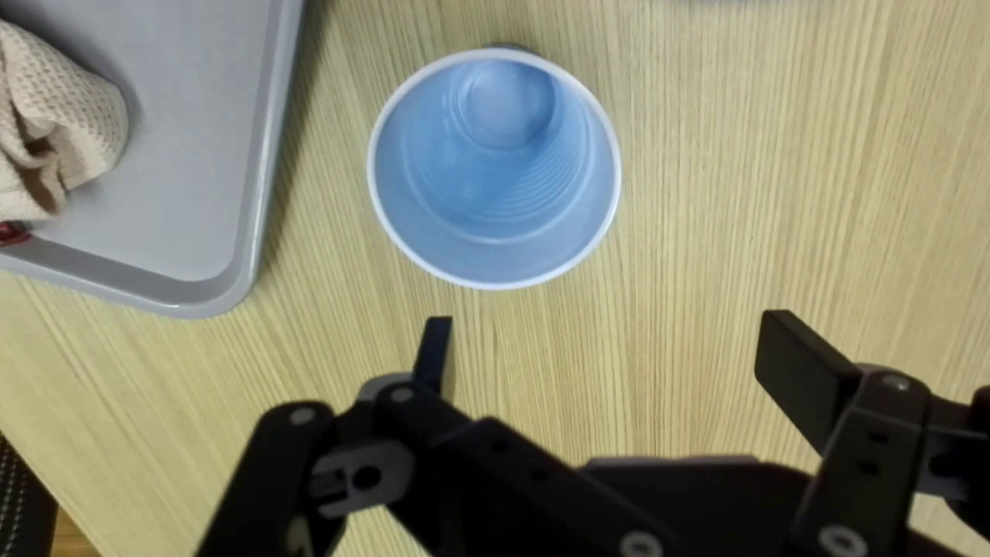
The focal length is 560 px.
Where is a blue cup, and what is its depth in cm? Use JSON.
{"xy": [496, 165], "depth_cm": 30.6}
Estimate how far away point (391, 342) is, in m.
0.393
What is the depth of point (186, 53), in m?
0.297
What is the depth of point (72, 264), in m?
0.356
